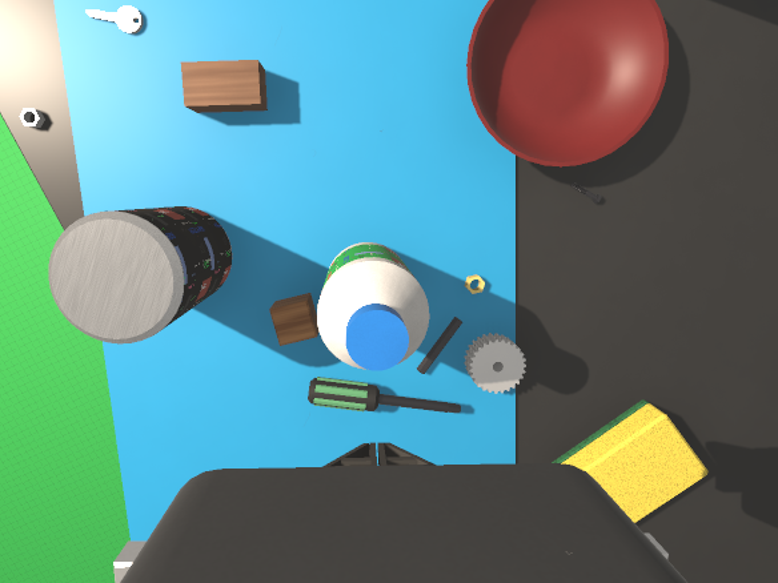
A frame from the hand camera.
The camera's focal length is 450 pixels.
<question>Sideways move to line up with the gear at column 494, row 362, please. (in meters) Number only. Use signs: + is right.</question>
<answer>+0.101</answer>
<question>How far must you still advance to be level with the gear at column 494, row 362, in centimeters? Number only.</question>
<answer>22.2</answer>
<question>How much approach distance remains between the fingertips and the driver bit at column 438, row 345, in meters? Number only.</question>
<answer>0.232</answer>
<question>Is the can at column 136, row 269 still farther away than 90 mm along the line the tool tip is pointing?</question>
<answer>Yes.</answer>
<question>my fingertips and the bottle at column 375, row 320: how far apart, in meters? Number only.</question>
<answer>0.093</answer>
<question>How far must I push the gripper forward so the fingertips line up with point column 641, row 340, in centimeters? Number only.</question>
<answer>24.3</answer>
